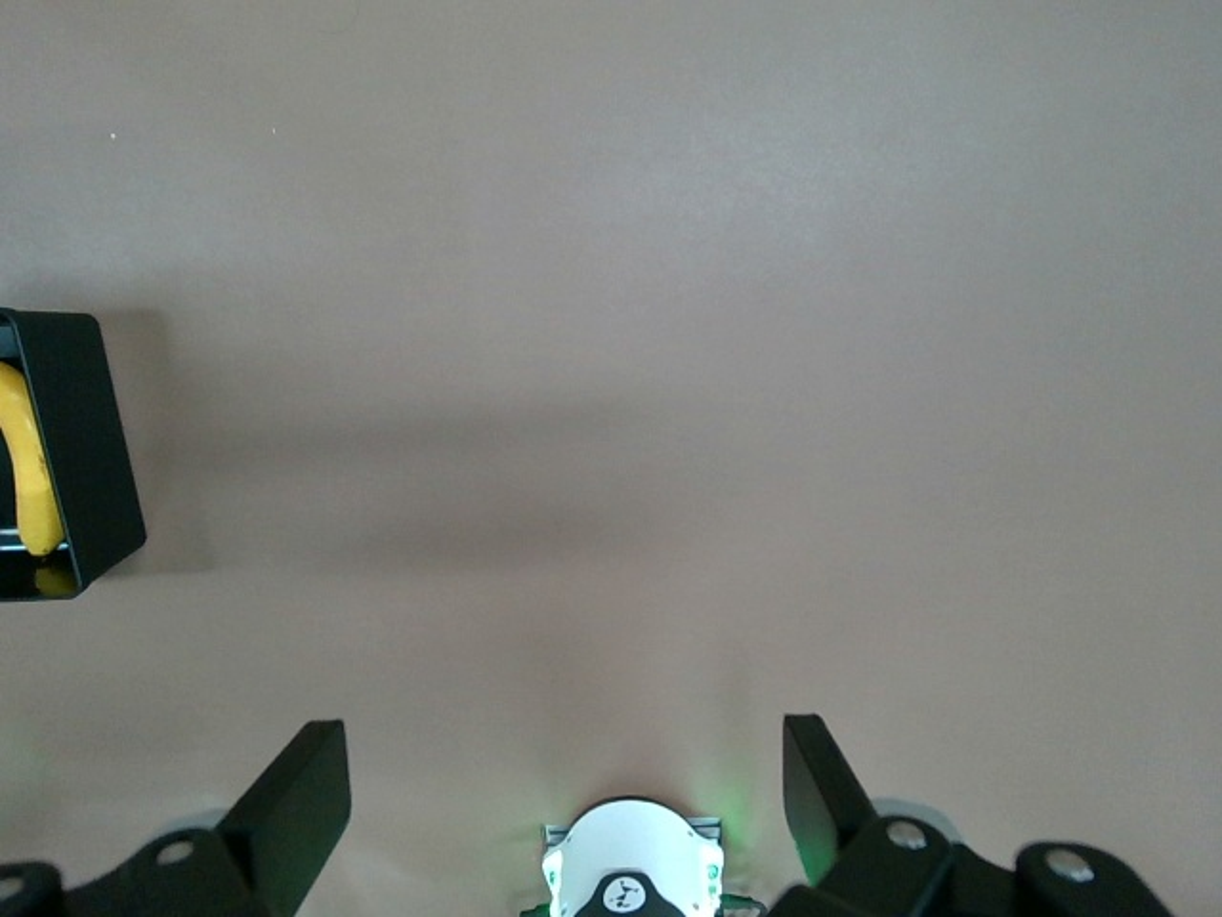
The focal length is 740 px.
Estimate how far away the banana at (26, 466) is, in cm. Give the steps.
Real size ≈ 16.8 cm
Edge pixels: (3, 363), (46, 555)
Apparent size = sqrt((46 - 3)^2 + (555 - 363)^2) = 197 px
Distance from the camera = focal length * real size / apparent size = 740 * 16.8 / 197 = 63.1 cm
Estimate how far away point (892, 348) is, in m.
0.64
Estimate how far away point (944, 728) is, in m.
0.72
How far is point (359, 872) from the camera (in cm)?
80.3
